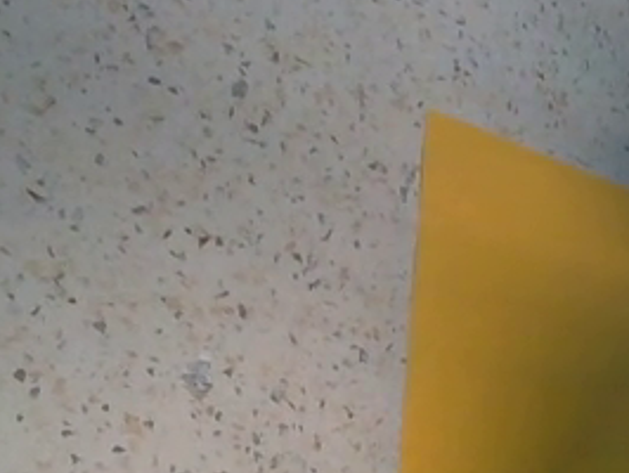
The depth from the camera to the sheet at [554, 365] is 27.8 cm.
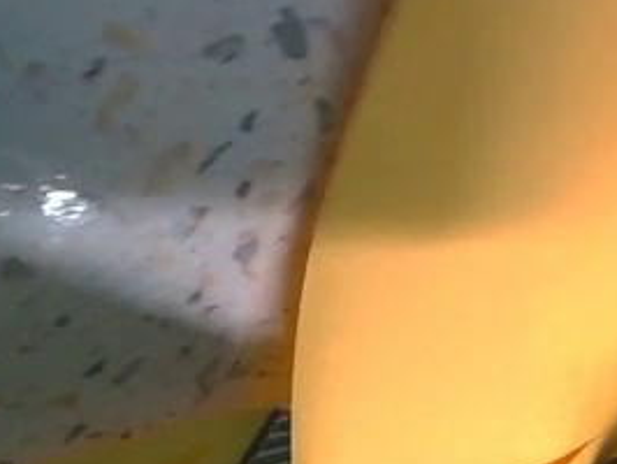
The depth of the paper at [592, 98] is 9.5 cm.
